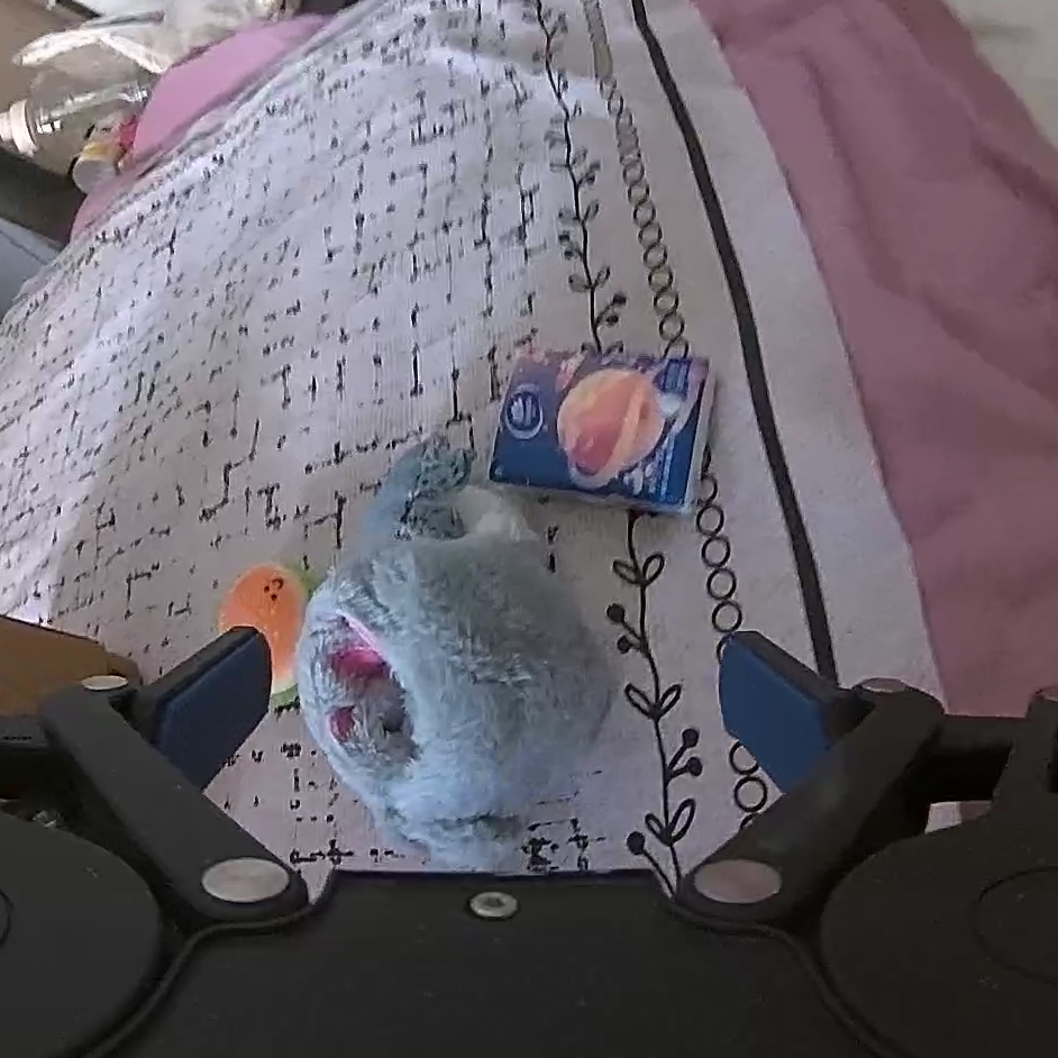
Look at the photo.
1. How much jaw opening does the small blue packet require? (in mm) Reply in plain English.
Approximately 50 mm.
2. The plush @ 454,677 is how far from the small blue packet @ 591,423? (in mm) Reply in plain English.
Close to 105 mm.
